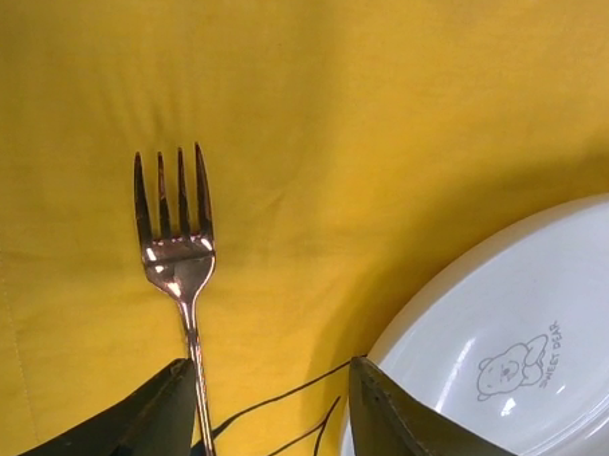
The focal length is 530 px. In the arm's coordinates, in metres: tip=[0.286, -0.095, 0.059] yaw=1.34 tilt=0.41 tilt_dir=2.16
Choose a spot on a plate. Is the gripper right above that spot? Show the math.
Plate: at (547, 341)
Where the gripper would land: (236, 294)
Offset right in the picture ≈ 0.146 m
Offset up in the picture ≈ -0.052 m
Picture right, in the arm's axes = (cos(yaw), sin(yaw)) = (cos(1.34), sin(1.34)) = (0.229, 0.973)
Picture up, in the arm's axes = (-sin(yaw), cos(yaw)) = (-0.973, 0.229)
Move = offset right * picture right + offset up * picture up = 0.146 * (0.229, 0.973) + (-0.052) * (-0.973, 0.229) = (0.084, 0.130) m
Goal = tip + move = (0.286, -0.095) + (0.084, 0.130) = (0.370, 0.035) m
Distance to move = sqrt(0.084^2 + 0.130^2) = 0.155 m
Lined up (within 0.02 m)? 0.155 >= 0.02, so no
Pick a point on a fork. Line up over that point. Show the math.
Fork: at (177, 258)
Where the gripper would land: (236, 294)
Offset right in the picture ≈ -0.019 m
Offset up in the picture ≈ 0.018 m
Picture right, in the arm's axes = (cos(yaw), sin(yaw)) = (cos(1.34), sin(1.34)) = (0.229, 0.973)
Picture up, in the arm's axes = (-sin(yaw), cos(yaw)) = (-0.973, 0.229)
Move = offset right * picture right + offset up * picture up = -0.019 * (0.229, 0.973) + 0.018 * (-0.973, 0.229) = (-0.022, -0.014) m
Goal = tip + move = (0.286, -0.095) + (-0.022, -0.014) = (0.264, -0.109) m
Distance to move = sqrt((-0.022)^2 + (-0.014)^2) = 0.026 m
Lined up to begin with (within 0.02 m)? 0.026 >= 0.02, so no
